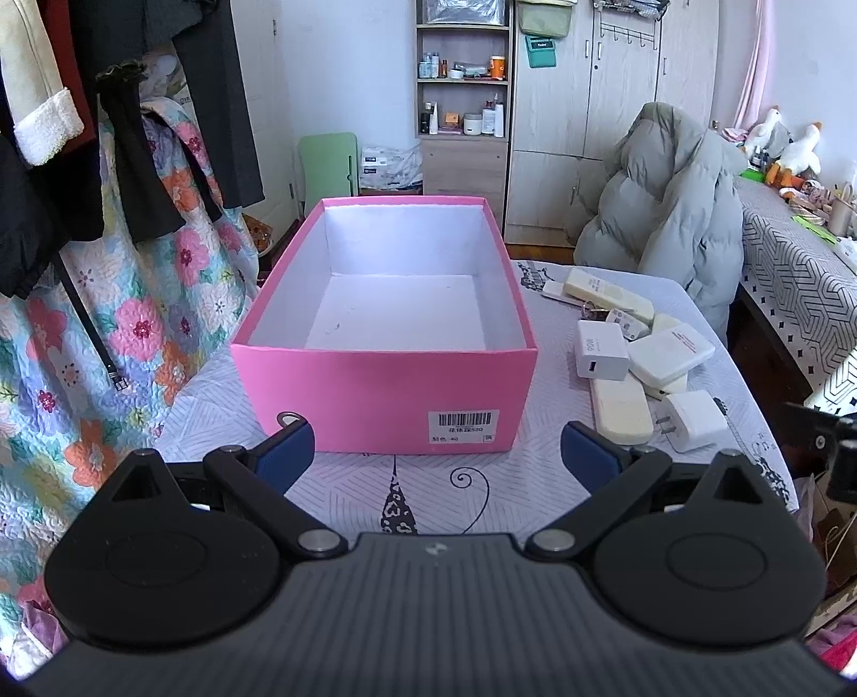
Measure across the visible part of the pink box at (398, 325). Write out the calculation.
Real span ≈ 20.5 cm
Opposite edges: (241, 325), (530, 325)
Apparent span = 530 - 241 = 289 px
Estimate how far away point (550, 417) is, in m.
0.331
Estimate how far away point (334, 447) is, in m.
0.297
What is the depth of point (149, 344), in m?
0.751
